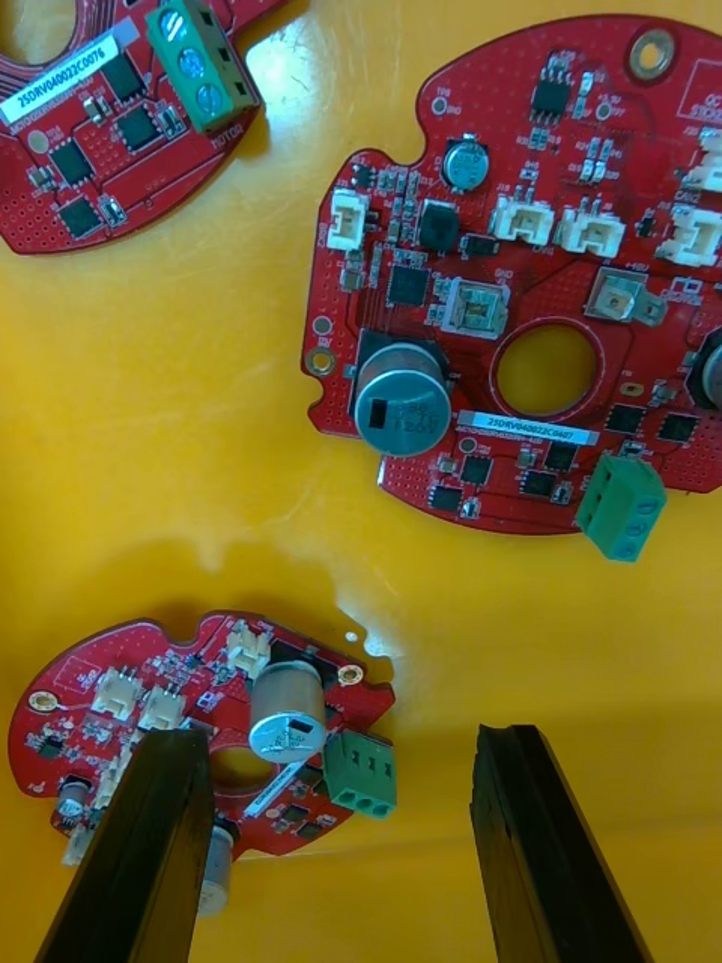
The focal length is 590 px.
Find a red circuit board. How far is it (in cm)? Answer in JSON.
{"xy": [646, 142], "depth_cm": 9.1}
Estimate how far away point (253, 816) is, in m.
0.158
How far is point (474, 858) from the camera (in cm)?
16.6
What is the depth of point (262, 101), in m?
0.102
